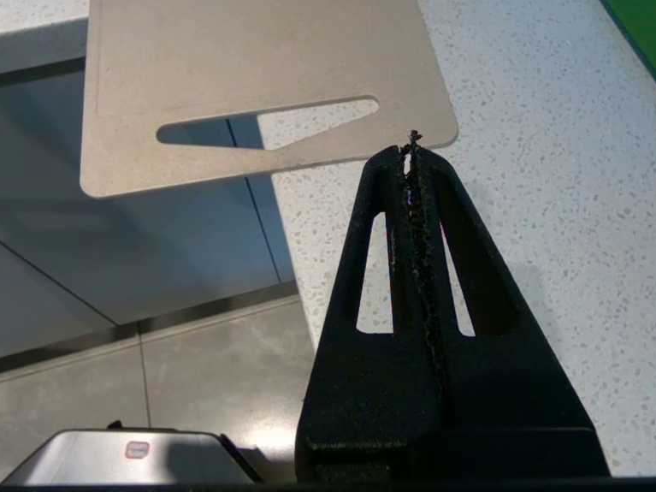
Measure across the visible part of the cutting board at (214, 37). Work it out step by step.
True size ≈ 25.5 cm
Opposite edges: (88, 37), (429, 37)
Size in pixels = 429 - 88 = 341 px
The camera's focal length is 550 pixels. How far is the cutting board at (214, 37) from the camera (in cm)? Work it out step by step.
Depth = focal length * true size / size in pixels = 550 * 25.5 / 341 = 41.1 cm
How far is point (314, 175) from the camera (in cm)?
36.0
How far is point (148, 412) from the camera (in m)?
1.070
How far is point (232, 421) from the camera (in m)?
1.063
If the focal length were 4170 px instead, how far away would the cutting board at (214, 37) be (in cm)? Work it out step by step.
Depth = focal length * true size / size in pixels = 4170 * 25.5 / 341 = 311.8 cm
